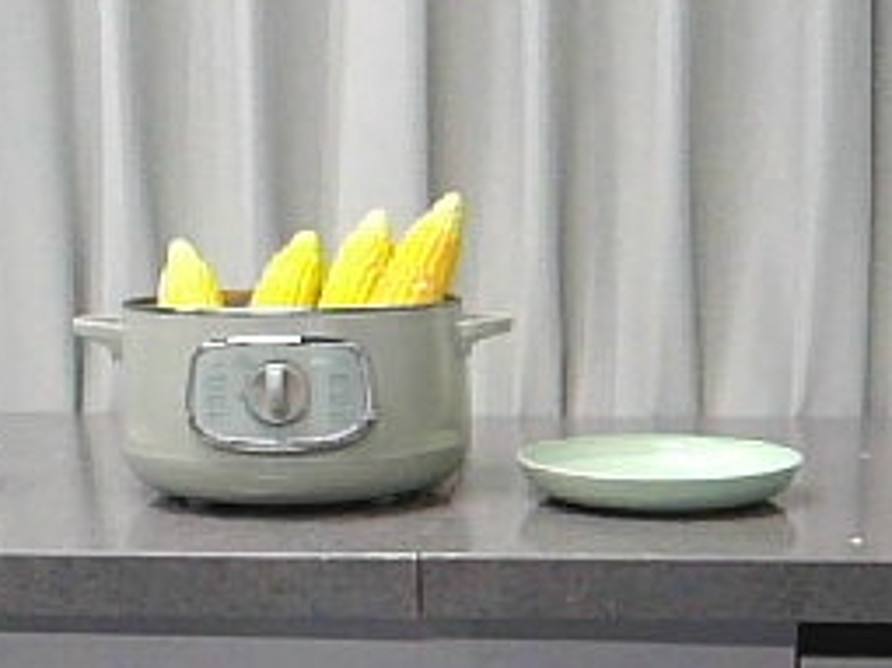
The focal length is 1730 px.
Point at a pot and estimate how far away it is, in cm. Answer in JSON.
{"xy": [246, 407], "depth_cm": 112.0}
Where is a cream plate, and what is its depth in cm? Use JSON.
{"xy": [673, 484], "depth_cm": 113.0}
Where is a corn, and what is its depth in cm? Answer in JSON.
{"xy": [292, 274], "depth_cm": 129.8}
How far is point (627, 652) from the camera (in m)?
1.061
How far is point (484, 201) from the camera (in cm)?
164.3
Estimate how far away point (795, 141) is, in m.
1.608
